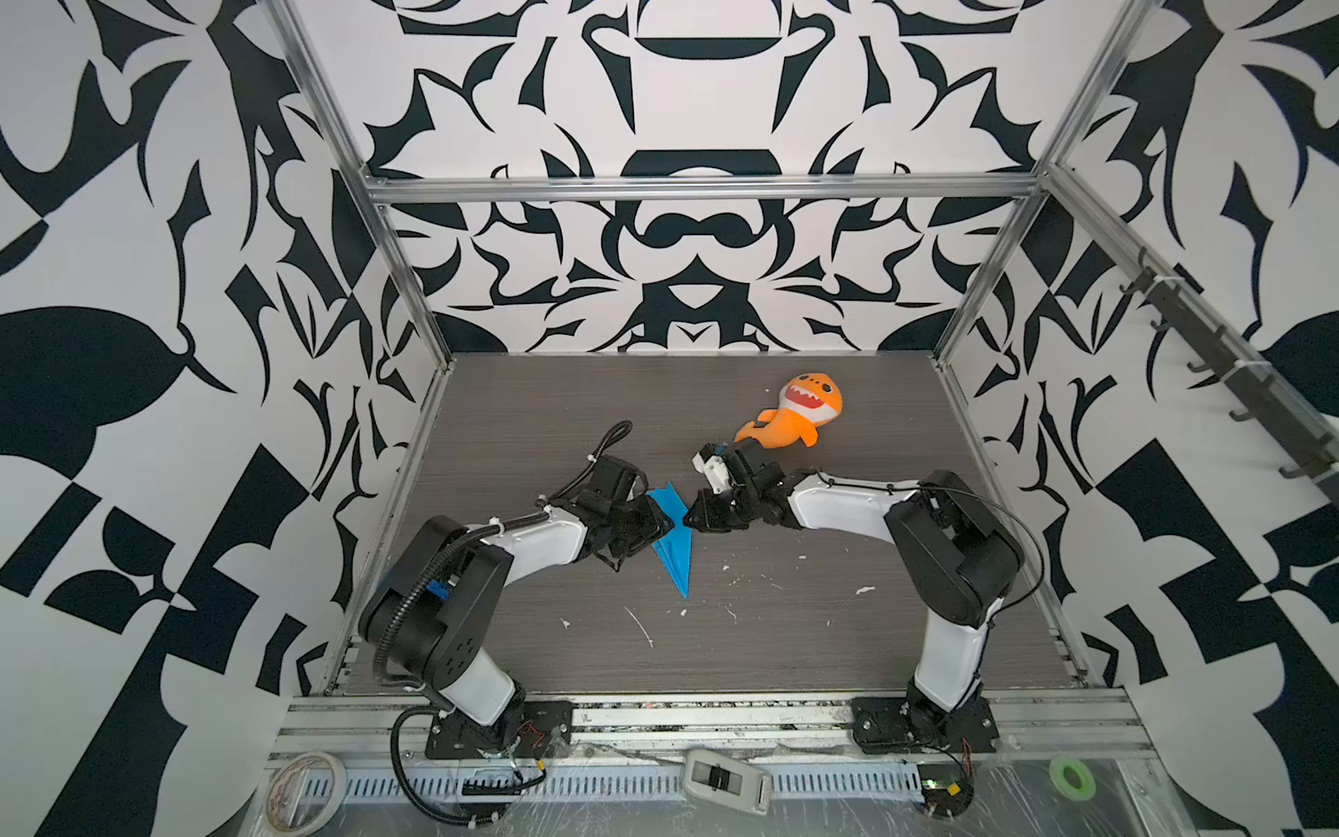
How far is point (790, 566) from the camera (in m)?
0.913
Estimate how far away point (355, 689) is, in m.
0.799
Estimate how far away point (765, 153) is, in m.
0.920
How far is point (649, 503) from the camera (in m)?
0.840
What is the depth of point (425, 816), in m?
0.681
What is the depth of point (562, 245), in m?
1.071
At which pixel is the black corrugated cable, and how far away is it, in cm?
(405, 787), 68.8 cm
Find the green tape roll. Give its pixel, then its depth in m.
(1058, 764), 0.726 m
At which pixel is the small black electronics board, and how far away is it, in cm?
(948, 791), 71.7 cm
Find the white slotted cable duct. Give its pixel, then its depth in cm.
(409, 786), 69.1 cm
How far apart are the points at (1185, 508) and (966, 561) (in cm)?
40.8
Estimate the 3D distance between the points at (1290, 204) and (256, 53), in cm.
129.9
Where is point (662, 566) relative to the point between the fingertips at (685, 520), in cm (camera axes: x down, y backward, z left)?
7.4, 2.6, 3.9
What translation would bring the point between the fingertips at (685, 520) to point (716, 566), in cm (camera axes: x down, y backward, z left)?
7.5, 2.2, -5.4
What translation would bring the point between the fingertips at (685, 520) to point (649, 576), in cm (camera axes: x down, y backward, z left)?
9.0, 2.9, 6.2
